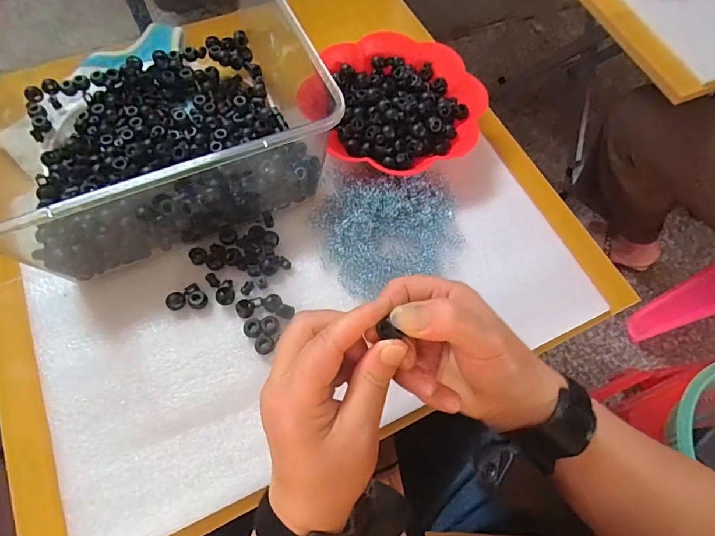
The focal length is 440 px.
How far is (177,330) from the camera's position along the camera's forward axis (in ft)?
1.361

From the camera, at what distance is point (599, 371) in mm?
903

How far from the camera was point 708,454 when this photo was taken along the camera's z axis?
545mm

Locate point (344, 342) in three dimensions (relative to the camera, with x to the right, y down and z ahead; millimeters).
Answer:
(-7, 43, 253)

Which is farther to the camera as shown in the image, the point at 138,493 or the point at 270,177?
the point at 270,177

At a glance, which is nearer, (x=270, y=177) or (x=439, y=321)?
(x=439, y=321)

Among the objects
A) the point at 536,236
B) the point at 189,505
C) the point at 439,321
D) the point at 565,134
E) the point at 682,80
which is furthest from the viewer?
the point at 565,134

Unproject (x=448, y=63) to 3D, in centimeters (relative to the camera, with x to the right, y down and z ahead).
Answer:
(10.7, -24.2, 52.1)

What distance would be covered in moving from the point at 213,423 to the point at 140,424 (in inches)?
2.40

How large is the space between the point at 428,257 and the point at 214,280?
215 millimetres

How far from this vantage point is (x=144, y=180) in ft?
1.036

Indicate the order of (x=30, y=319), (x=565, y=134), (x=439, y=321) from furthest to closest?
(x=565, y=134) > (x=30, y=319) > (x=439, y=321)

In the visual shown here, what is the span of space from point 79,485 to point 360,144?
1.333ft

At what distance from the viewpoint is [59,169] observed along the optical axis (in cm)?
45.5

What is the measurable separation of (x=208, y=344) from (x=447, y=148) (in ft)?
1.054

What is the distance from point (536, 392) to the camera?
285 mm

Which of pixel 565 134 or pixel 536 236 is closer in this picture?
pixel 536 236

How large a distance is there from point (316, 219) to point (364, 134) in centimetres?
10.9

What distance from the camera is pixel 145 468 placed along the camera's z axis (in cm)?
36.5

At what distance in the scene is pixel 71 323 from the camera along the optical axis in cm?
41.3

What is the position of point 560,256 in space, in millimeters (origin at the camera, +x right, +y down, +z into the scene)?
(214, -13, 466)

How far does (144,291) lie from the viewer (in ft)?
1.394
